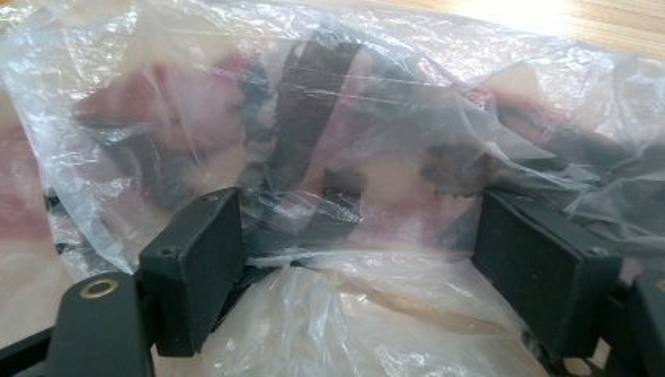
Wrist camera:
- Give me the depth of the spot at column 352, row 85. Measure in m. Leave out the unit.
= 0.087
- Report the depth value at the spot at column 61, row 150. Measure in m. Leave out the unit.
= 0.090
- What's the straight distance from the spot at column 61, row 150 over to the spot at column 22, row 236? Measure in m. Leave out the unit.
= 0.032
